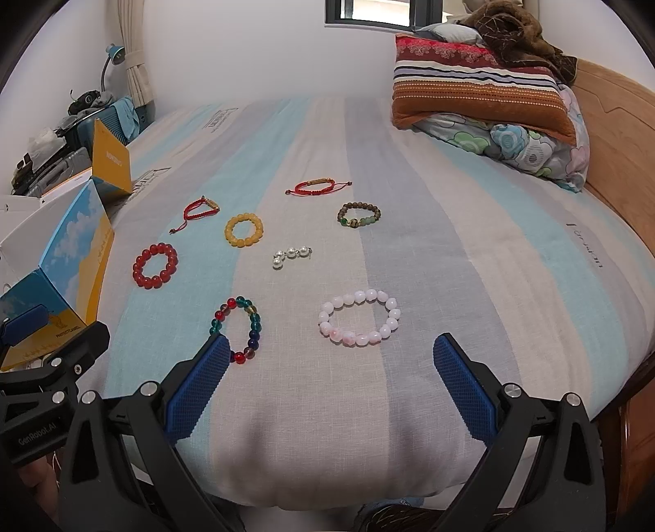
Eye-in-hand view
Report the depth value at the spot at (195, 302). Measure in centimetres.
Around 24.3 cm.

Could you estimate how far the spot at (491, 319) is from the camera? Measure in centimetres.
Around 23.6 cm.

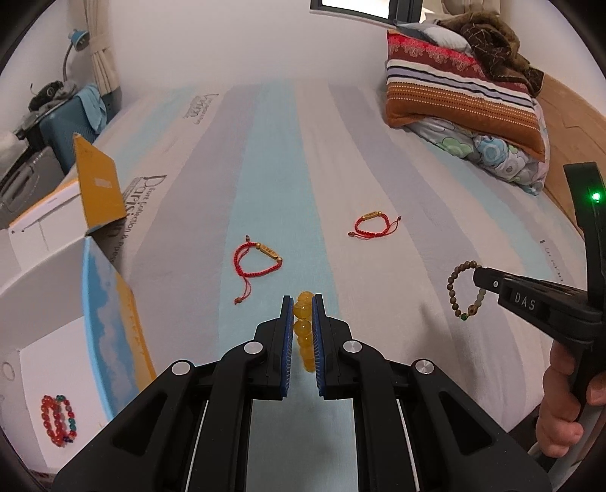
Report the depth value at the spot at (213, 111). Measure in centimetres.
Around 69.2 cm.

Could you estimate how far the spot at (374, 82) is from the camera? Measure in centimetres.
Around 92.0 cm.

